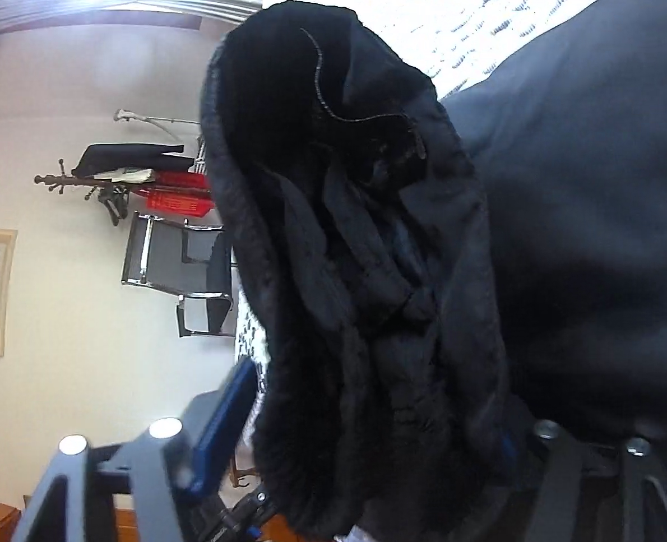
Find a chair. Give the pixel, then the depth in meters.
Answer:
(180, 271), 1.821 meters

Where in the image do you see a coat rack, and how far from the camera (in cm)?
(118,183), 177.2 cm

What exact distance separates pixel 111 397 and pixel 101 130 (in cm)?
192.9

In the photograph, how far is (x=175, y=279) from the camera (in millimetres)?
1739

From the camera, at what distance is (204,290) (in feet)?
6.201

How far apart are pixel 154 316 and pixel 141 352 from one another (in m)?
0.255

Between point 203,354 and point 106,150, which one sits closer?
point 106,150

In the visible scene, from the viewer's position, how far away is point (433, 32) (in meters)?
0.223

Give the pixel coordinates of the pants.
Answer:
(354, 271)

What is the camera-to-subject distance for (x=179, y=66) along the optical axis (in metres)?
1.919

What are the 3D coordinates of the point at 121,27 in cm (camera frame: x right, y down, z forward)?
(-141.6, -157.5, 149.7)

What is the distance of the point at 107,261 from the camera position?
1.947 m

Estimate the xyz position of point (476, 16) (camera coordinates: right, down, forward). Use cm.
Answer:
(9.6, -18.0, 17.7)

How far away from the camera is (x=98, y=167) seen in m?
1.694

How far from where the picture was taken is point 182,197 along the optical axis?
2.043 metres

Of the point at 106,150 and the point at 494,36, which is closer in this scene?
the point at 494,36

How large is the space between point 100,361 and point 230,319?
38.34 inches

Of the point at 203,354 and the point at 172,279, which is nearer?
the point at 172,279

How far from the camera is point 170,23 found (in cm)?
157.2

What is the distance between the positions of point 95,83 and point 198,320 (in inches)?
76.16
